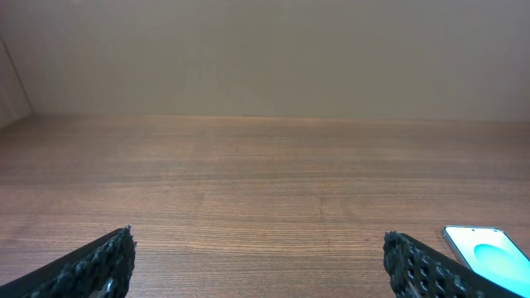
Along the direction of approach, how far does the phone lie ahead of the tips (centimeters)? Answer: 15.0 cm
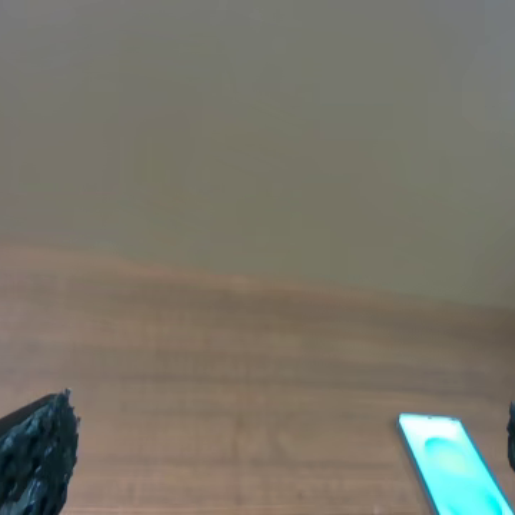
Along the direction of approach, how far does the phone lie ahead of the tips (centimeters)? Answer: 19.7 cm
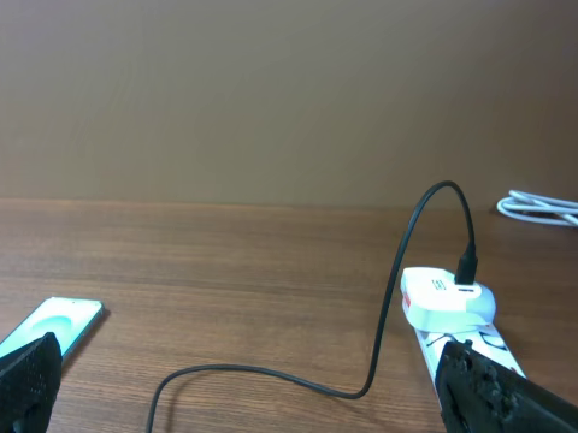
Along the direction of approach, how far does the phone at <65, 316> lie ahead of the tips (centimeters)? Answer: 23.2 cm
